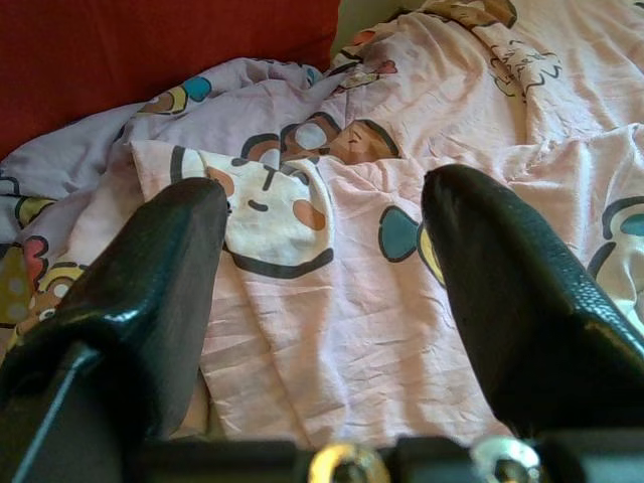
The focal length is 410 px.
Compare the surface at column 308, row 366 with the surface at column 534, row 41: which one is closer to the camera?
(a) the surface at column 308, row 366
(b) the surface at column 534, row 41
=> (a)
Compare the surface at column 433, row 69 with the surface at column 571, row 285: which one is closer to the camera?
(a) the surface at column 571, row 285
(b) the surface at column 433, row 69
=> (a)
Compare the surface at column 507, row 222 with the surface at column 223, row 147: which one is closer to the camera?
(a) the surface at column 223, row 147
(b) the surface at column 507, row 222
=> (b)
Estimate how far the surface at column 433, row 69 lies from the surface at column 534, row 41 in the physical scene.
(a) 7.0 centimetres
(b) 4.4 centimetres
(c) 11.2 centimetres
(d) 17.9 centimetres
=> (d)
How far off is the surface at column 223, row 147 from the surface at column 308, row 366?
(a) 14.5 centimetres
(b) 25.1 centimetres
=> (b)
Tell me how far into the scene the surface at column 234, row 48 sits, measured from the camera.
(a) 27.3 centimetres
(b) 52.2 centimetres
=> (b)
